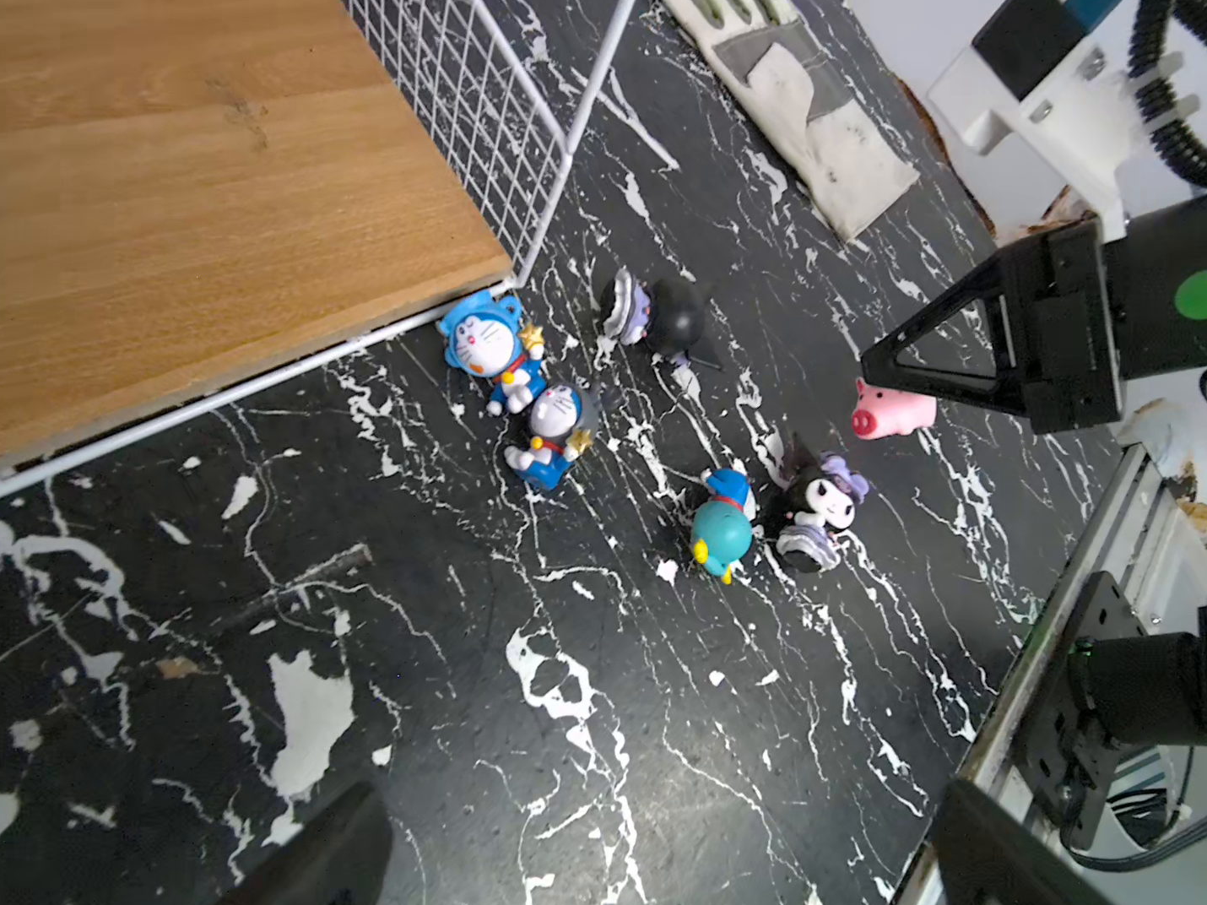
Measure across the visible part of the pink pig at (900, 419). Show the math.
True span ≈ 3.6 cm
Edges: (855, 407), (928, 427)
Span in pixels = √((928 − 855)² + (427 − 407)²) = 76 px
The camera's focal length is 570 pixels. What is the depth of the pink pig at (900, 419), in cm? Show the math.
Depth = focal length × true span / span in pixels = 570 × 3.6 / 76 = 27.0 cm
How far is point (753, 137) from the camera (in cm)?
40.3
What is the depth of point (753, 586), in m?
0.287
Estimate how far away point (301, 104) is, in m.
0.231
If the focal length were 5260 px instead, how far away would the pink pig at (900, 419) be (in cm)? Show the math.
Depth = focal length × true span / span in pixels = 5260 × 3.6 / 76 = 249.2 cm
